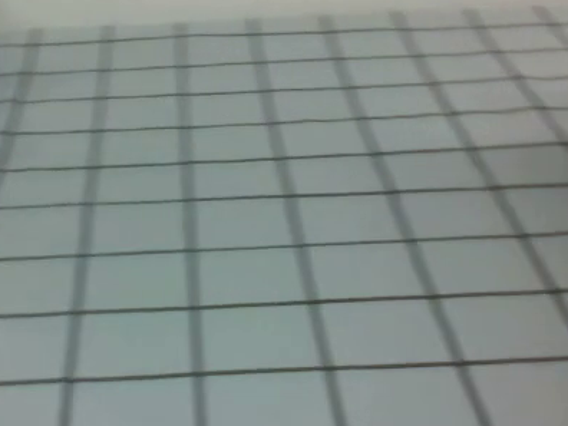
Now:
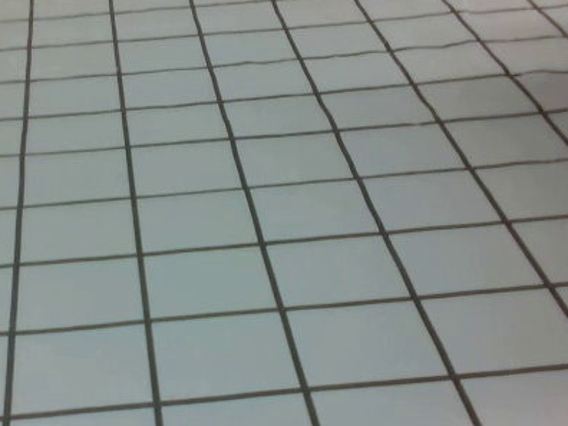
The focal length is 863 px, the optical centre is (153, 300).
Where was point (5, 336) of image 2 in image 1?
[60, 383]
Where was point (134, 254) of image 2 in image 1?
[186, 307]
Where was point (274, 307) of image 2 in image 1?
[319, 366]
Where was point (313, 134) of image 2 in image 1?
[366, 195]
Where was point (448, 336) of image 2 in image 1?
[491, 406]
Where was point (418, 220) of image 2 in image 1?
[467, 286]
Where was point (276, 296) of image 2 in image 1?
[321, 355]
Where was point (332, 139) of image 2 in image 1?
[384, 201]
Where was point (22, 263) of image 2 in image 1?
[80, 311]
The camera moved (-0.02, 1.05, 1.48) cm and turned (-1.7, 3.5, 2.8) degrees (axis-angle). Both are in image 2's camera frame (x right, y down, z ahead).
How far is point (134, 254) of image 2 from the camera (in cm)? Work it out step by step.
In image 1: (186, 307)
Lens distortion: small
Corrected for the turn = (186, 307) rotated by (1.7, -3.5, -2.8) degrees = (133, 281)
Shift in y = 281 - 254 = 27 px
Pixels from centre = 281 - 300 = -19 px
Depth = (focal length * move down - pixels from centre * move ahead) / shift = (863 * 1.05 - (-19) * 1.48) / 27 = (906.15 - (-28.12)) / 27 = 934.27 / 27 = 34.6 cm
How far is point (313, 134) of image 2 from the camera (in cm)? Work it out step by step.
In image 1: (366, 195)
Lens distortion: small
Corrected for the turn = (366, 195) rotated by (1.7, -3.5, -2.8) degrees = (306, 162)
Shift in y = 162 - 134 = 28 px
Pixels from centre = 162 - 300 = -138 px
Depth = (focal length * move down - pixels from centre * move ahead) / shift = (863 * 1.05 - (-138) * 1.48) / 28 = (906.15 - (-204.24)) / 28 = 1110.39 / 28 = 39.7 cm
